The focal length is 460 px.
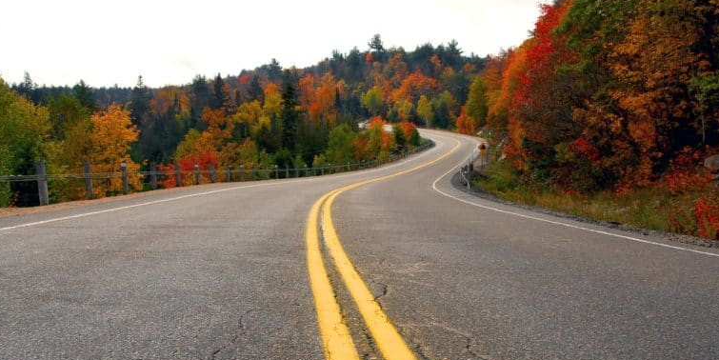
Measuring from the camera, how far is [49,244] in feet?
18.9

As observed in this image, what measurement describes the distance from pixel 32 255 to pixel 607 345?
552 cm

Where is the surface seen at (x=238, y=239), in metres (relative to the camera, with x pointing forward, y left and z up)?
(6.14, 1.62, -0.80)

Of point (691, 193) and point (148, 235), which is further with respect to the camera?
point (691, 193)

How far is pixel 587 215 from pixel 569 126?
1054 centimetres

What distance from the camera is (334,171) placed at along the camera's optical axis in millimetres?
56973

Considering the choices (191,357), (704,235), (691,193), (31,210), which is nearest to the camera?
(191,357)

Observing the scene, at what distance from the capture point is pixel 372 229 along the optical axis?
7460 mm

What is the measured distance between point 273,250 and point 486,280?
2516mm

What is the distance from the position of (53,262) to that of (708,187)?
16.2 meters

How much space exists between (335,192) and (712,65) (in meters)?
13.4

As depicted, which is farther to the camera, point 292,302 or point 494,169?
point 494,169

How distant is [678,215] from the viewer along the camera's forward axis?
9.48 metres

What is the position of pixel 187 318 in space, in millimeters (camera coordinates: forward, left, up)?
(2933, 1103, -887)

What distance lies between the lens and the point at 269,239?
616cm

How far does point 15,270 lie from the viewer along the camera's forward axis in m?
4.32

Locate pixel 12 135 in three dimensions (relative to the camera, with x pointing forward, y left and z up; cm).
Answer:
(3968, 2996, 382)

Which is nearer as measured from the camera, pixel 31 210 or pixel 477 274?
pixel 477 274

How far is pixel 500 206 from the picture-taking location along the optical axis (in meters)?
13.5

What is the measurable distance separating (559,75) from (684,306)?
19.7m

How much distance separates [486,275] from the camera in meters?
4.20

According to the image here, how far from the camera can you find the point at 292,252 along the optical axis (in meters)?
5.20

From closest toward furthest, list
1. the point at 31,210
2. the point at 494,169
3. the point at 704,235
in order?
the point at 704,235, the point at 31,210, the point at 494,169
